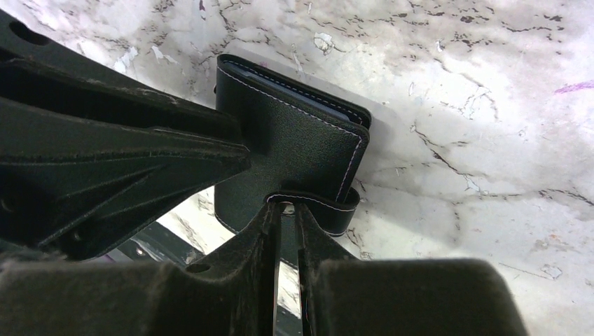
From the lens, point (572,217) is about 107 mm away.
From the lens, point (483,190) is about 118 mm away.
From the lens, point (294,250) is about 179 mm away.
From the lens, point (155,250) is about 331 mm away.
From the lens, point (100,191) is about 107 mm away.
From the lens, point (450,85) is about 104 mm away.
